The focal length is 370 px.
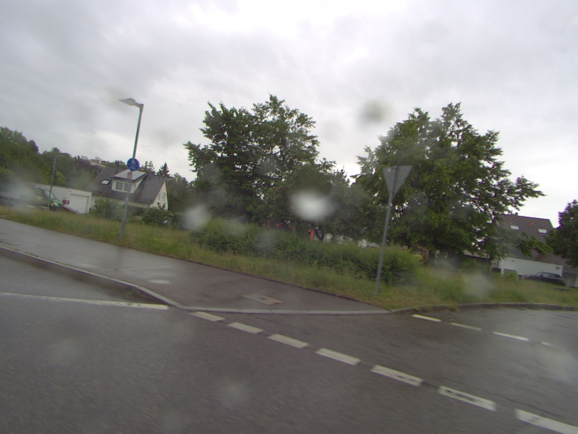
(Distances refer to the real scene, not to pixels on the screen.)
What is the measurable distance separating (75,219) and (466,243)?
1781 cm

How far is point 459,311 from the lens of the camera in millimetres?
8346

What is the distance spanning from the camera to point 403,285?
358 inches

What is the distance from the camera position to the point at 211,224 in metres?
12.8

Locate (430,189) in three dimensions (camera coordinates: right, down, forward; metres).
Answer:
(7.23, -1.38, 19.08)

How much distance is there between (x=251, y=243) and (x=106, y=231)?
5.15 metres

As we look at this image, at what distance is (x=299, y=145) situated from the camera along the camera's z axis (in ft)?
66.1

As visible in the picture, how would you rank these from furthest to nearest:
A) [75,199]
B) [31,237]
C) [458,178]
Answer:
[75,199] > [458,178] > [31,237]

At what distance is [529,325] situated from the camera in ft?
24.7

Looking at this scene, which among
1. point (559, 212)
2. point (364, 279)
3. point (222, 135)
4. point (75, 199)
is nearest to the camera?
point (364, 279)

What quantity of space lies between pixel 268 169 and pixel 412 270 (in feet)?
35.8

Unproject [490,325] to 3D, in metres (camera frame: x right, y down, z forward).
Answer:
(3.88, 2.01, 7.13)

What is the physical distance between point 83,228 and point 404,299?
1109cm

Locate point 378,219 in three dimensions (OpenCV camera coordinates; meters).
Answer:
(3.02, 0.09, 12.47)

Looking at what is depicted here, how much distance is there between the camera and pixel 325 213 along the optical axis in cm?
1200

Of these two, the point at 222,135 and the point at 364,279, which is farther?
the point at 222,135

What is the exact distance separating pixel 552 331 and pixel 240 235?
8.10 m

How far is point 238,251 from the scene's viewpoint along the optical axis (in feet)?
33.9

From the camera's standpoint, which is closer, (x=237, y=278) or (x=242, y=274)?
(x=237, y=278)

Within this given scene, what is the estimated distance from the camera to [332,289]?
327 inches

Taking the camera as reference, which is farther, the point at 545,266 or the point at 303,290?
the point at 545,266

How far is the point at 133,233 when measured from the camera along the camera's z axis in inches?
468

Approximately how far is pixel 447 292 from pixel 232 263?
551 centimetres
